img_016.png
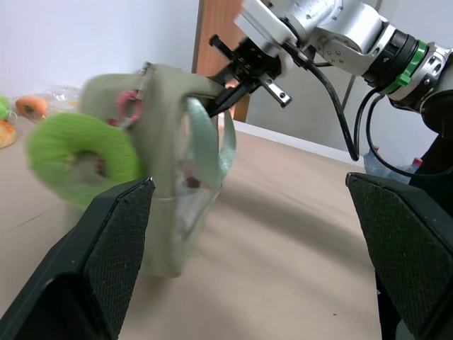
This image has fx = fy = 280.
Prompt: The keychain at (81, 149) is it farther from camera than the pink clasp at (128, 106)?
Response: no

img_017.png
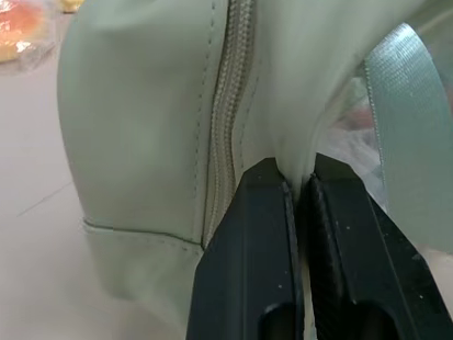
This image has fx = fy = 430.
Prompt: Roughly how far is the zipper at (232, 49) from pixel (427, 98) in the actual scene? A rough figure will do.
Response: about 2 inches

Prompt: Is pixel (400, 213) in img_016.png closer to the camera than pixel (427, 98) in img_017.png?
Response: yes

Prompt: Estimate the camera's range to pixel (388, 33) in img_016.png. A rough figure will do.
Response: about 11 inches

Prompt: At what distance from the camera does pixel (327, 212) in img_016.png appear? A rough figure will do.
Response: about 18 inches

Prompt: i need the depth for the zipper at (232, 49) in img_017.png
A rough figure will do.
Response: about 4 inches

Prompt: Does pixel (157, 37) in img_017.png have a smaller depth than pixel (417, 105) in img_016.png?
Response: yes

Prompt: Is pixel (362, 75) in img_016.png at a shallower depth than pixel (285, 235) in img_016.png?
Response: yes

